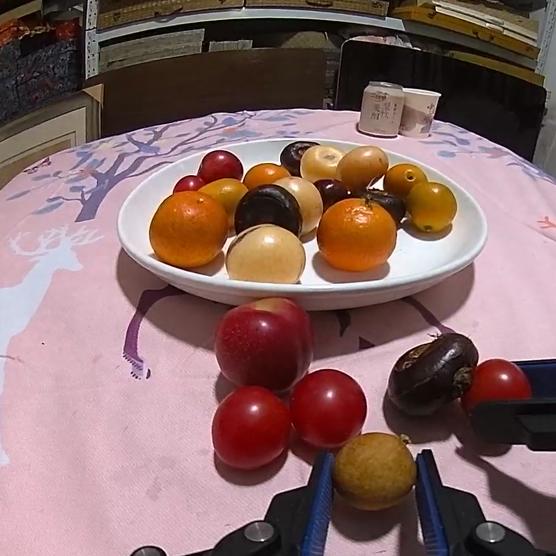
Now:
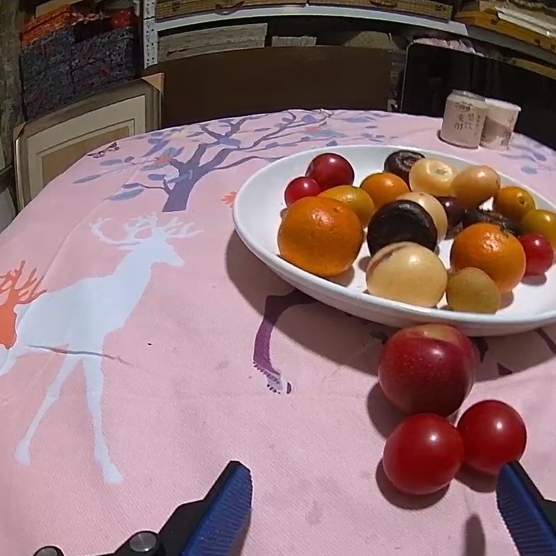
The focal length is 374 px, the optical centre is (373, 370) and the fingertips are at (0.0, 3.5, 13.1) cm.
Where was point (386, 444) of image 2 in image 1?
[213, 419]
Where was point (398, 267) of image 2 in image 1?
[246, 249]
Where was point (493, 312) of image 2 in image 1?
[351, 283]
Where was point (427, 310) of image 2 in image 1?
[274, 286]
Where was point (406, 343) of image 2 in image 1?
[235, 318]
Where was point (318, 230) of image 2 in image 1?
[177, 222]
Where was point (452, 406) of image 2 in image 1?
[285, 378]
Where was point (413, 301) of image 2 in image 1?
[264, 280]
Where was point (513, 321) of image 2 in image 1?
[367, 288]
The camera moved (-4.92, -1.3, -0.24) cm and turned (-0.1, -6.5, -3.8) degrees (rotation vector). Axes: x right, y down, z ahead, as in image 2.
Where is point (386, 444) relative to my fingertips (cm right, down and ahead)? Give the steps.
In image 1: (213, 419)
Lens distortion: too large to triangulate
Depth by eye ≈ 13.1 cm
Right of the camera = (x − centre x) × depth ÷ focal length = (386 − 373) × 13.1 ÷ 374 = 0.5 cm
Down from the camera = (y − centre y) × depth ÷ focal length = (444 − 370) × 13.1 ÷ 374 = 2.6 cm
Offset = (right, down, depth) − fingertips = (0.5, 2.6, 13.1) − (0.0, 3.5, 13.1) = (0.5, -0.9, 0.0) cm
Between the fingers? yes
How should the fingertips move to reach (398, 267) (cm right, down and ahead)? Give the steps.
In image 1: (246, 249)
Lens distortion: too large to triangulate
Depth by eye ≈ 17.3 cm
Right of the camera = (x − centre x) × depth ÷ focal length = (398 − 373) × 17.3 ÷ 374 = 1.2 cm
Down from the camera = (y − centre y) × depth ÷ focal length = (267 − 370) × 17.3 ÷ 374 = -4.8 cm
Offset = (right, down, depth) − fingertips = (1.2, -4.8, 17.3) − (0.0, 3.5, 13.1) = (1.2, -8.3, 4.2) cm
Between the fingers? no
